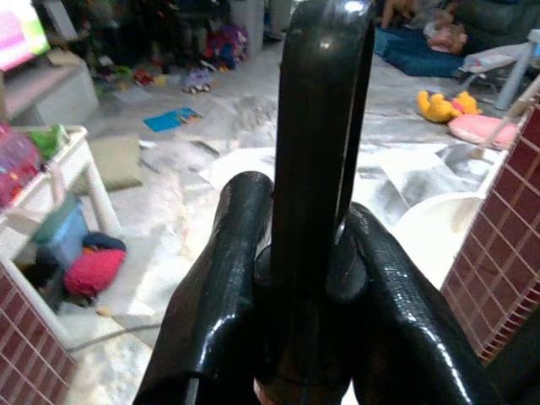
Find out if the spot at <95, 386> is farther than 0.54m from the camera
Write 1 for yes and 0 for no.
1
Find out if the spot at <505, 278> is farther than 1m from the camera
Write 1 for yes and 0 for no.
0
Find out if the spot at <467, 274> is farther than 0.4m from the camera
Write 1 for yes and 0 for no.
1
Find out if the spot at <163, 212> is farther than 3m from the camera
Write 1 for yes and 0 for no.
0
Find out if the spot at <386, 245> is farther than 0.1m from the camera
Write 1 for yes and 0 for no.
0
